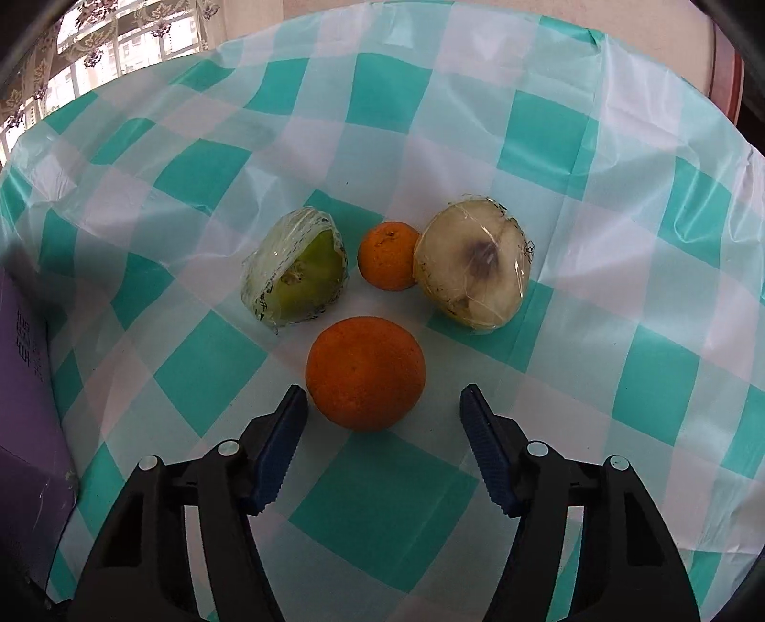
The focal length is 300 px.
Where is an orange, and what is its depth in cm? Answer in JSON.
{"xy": [365, 370], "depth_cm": 9.6}
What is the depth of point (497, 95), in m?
0.129
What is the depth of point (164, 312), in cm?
15.9
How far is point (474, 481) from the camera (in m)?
0.103
